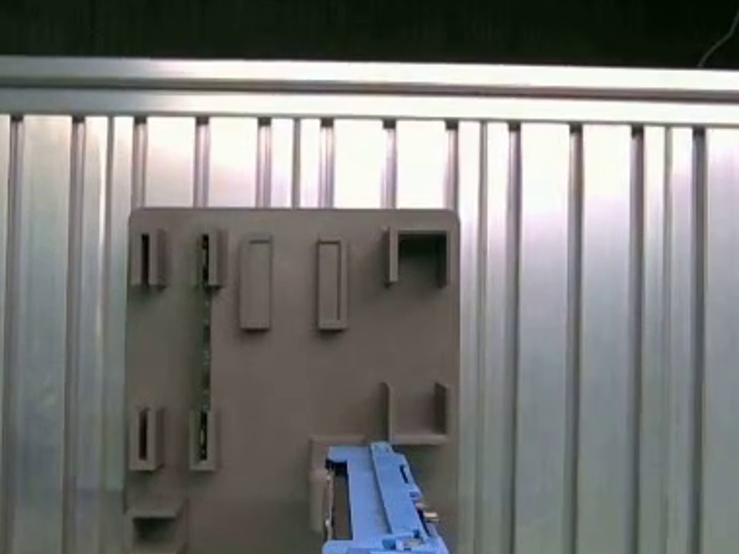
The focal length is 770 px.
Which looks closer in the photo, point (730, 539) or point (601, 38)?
point (730, 539)

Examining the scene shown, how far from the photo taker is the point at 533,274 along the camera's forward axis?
49.6 cm

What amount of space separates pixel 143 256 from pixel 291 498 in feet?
0.57

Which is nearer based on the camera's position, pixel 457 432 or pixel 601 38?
pixel 457 432

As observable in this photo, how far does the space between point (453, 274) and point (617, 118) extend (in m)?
0.15

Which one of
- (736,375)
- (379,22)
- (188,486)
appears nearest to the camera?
(188,486)

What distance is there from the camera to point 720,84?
19.82 inches

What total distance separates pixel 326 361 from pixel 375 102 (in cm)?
16.7

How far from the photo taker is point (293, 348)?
1.548 ft

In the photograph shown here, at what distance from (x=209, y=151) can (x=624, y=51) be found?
1.07 m

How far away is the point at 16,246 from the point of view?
0.48 meters

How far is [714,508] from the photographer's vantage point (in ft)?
1.62

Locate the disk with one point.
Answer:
(385, 553)

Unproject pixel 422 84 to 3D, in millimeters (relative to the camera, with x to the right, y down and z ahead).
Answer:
(33, -122, 496)

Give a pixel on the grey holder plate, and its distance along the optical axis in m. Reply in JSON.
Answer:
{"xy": [293, 387], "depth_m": 0.471}

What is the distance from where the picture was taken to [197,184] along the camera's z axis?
48.6cm

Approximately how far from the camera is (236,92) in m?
0.49

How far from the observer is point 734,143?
1.659ft

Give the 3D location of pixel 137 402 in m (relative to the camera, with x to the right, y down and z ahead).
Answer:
(-0.144, 0.078, 0.469)
